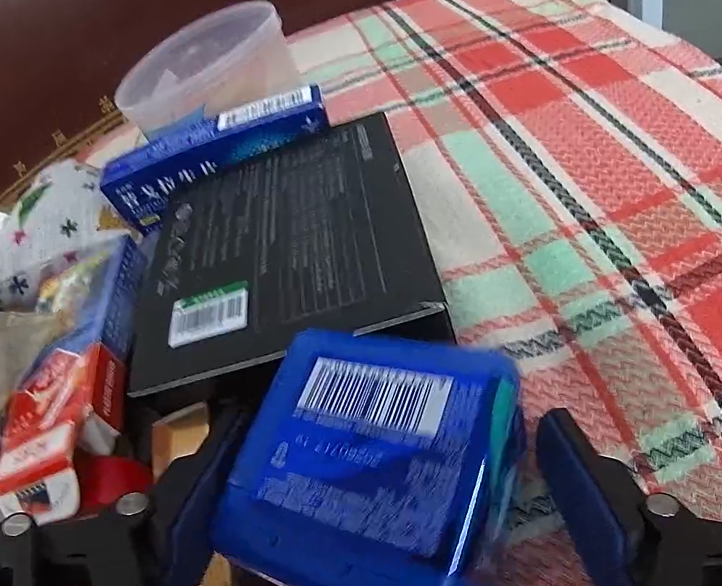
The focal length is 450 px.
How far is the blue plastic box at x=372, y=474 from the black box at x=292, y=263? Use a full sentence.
The blue plastic box at x=372, y=474 and the black box at x=292, y=263 sit about 7.1 cm from each other.
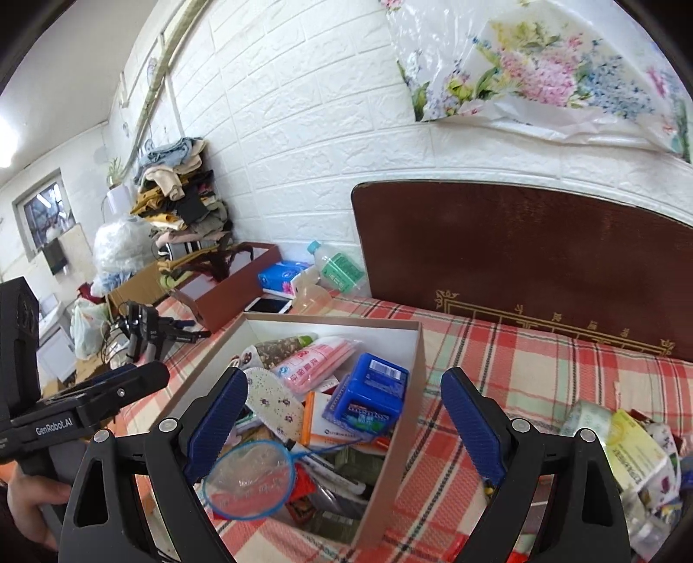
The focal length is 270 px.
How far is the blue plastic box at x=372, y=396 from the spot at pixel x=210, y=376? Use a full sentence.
The blue plastic box at x=372, y=396 and the spot at pixel x=210, y=376 sit about 27.5 cm from each other.
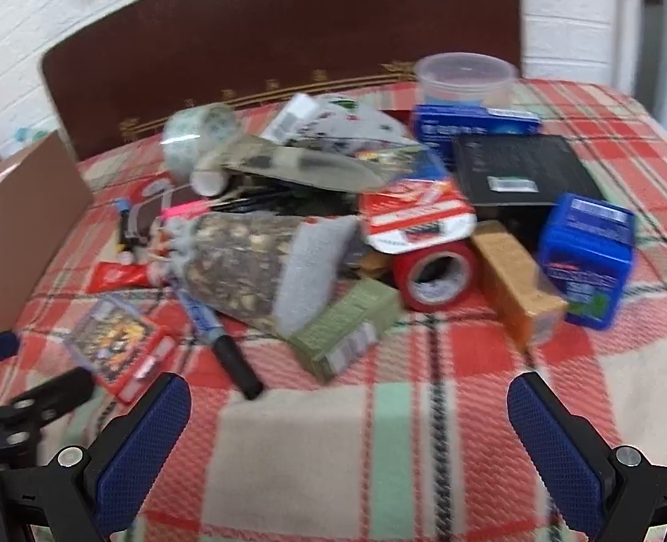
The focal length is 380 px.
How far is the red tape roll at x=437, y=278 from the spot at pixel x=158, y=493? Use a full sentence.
The red tape roll at x=437, y=278 and the spot at pixel x=158, y=493 sit about 19.7 cm from each other.
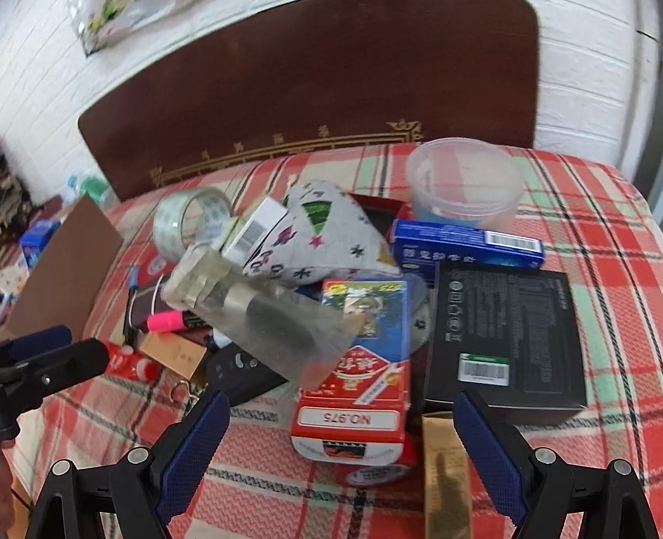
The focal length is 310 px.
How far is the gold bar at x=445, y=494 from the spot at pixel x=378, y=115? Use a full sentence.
The gold bar at x=445, y=494 and the spot at pixel x=378, y=115 sit about 43.5 cm from each other.
